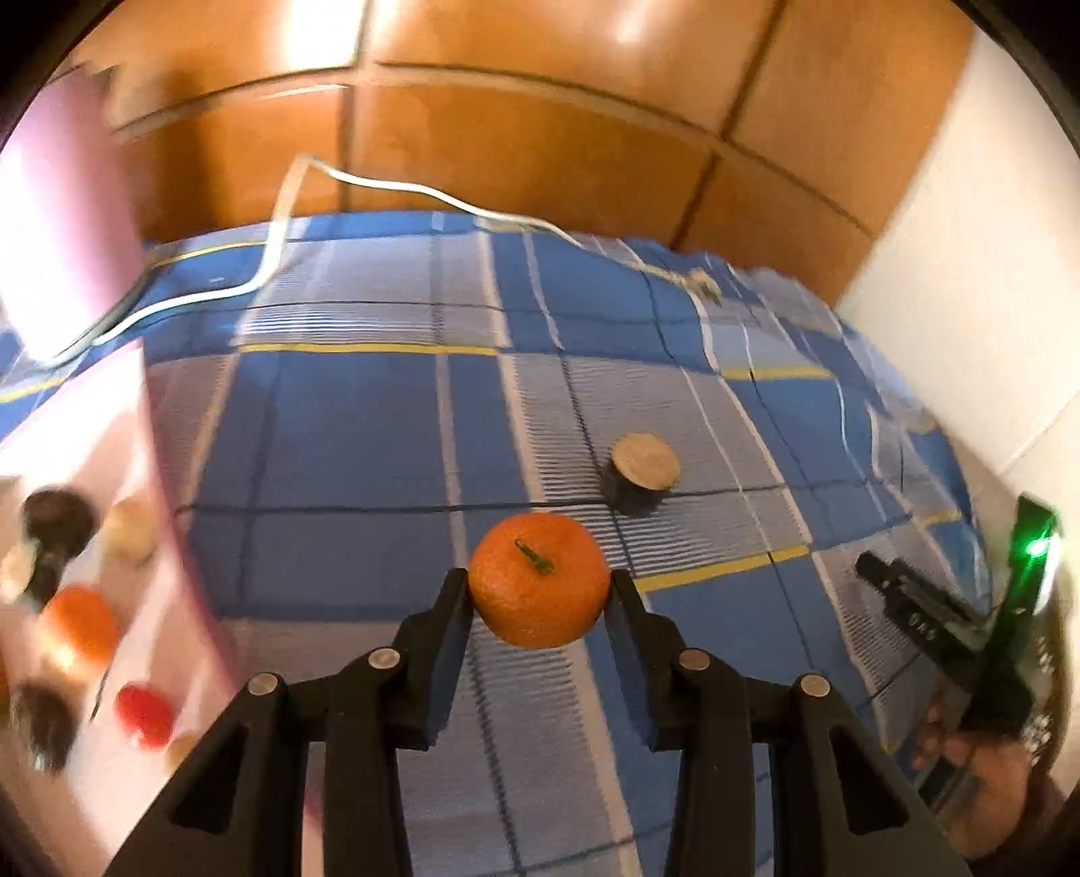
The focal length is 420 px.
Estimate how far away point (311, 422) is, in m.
0.186
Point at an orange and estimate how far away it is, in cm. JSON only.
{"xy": [541, 579], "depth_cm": 9.7}
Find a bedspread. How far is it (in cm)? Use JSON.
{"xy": [379, 432], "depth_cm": 19.4}
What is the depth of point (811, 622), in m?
0.187
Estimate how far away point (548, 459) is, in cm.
21.2
